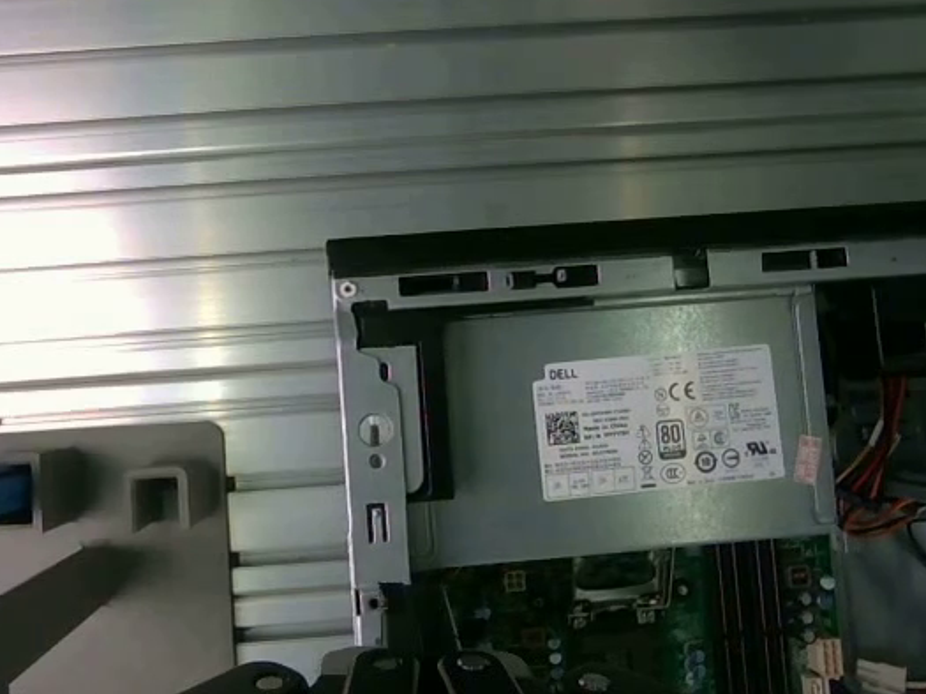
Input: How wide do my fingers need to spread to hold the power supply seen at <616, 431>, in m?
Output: Approximately 0.076 metres
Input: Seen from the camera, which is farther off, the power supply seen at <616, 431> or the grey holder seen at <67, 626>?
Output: The grey holder
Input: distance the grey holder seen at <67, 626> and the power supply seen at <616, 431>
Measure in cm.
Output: Approximately 25.2 centimetres
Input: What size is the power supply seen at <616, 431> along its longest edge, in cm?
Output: Approximately 12.0 centimetres
